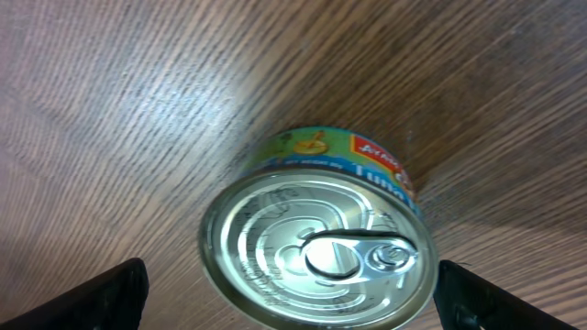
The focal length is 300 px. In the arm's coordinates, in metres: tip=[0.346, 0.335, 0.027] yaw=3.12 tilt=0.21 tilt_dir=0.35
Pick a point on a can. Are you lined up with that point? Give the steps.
Can: pixel (318, 251)
Spot straight below the gripper: (292, 262)
Offset right in the image ≈ 0.008 m
Offset up in the image ≈ 0.006 m
Image right, in the arm's axes = (cos(yaw), sin(yaw)) = (cos(3.12), sin(3.12)) = (-1.000, 0.022)
Image up, in the arm's axes = (-sin(yaw), cos(yaw)) = (-0.022, -1.000)
Move = offset right × image right + offset up × image up = 0.008 × (-1.000, 0.022) + 0.006 × (-0.022, -1.000) = (-0.008, -0.006) m
Goal = tip + move = (0.346, 0.335) + (-0.008, -0.006) = (0.338, 0.329) m
Distance to move = √((-0.008)² + (-0.006)²) = 0.010 m
Lined up (within 0.02 m)? 0.010 < 0.02, so yes
